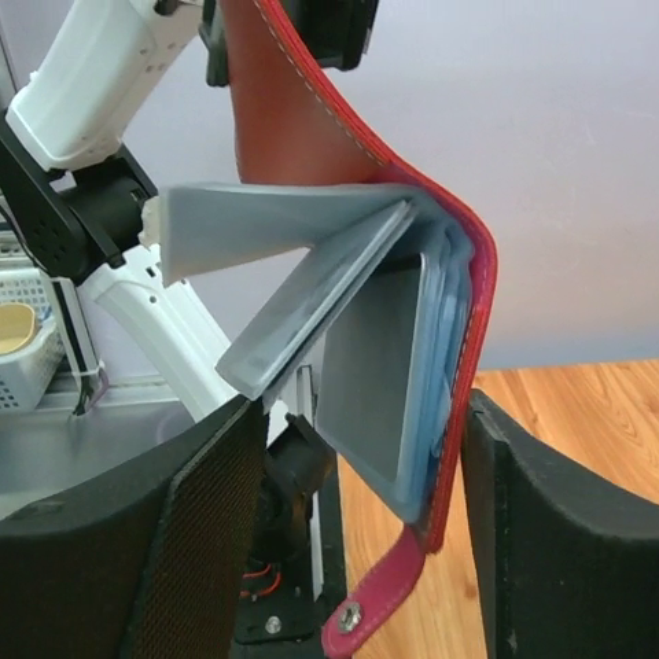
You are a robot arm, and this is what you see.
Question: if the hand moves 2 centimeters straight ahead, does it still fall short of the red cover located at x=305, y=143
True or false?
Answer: True.

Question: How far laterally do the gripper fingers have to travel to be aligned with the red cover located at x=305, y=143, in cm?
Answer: 1.2 centimeters left.

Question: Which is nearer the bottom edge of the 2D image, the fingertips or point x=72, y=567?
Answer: Point x=72, y=567.

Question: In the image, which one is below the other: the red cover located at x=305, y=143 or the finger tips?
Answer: The finger tips.

